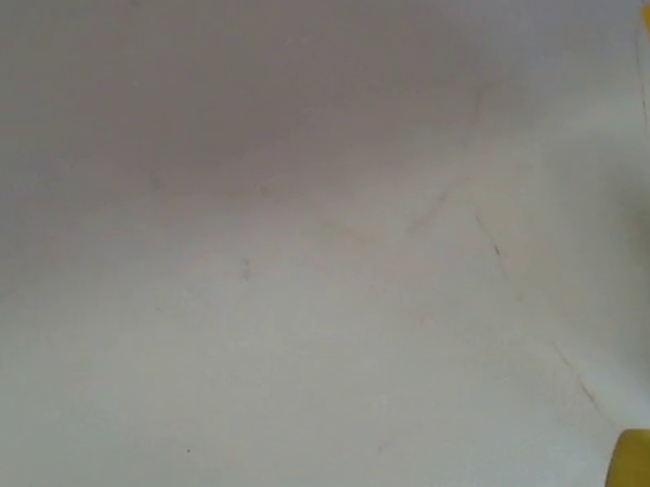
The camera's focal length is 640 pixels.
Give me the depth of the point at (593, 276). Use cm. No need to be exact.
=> 31 centimeters
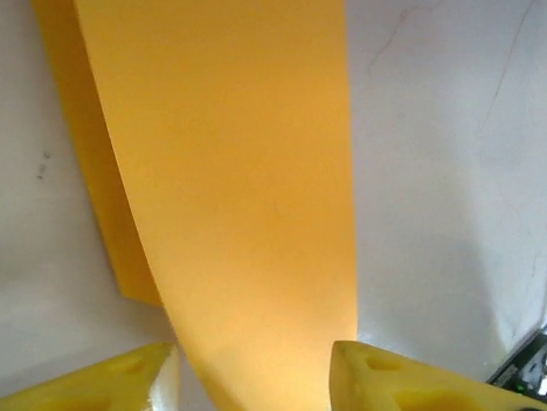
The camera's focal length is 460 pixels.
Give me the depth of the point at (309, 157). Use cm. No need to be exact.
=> 16 centimeters
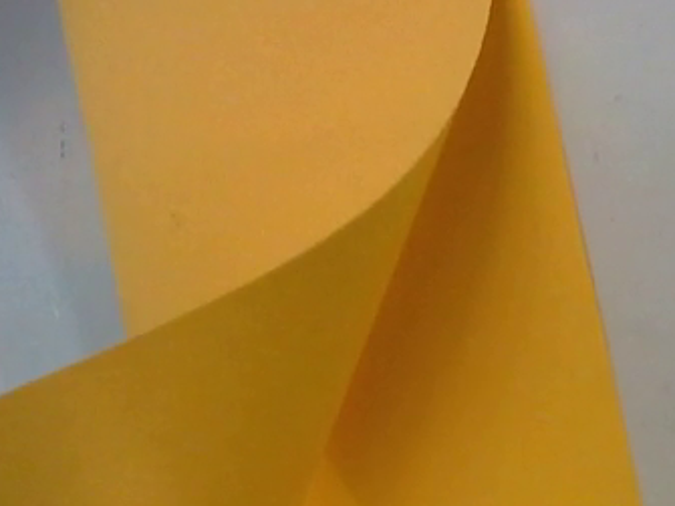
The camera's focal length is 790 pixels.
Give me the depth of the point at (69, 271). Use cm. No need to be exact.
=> 18 centimeters
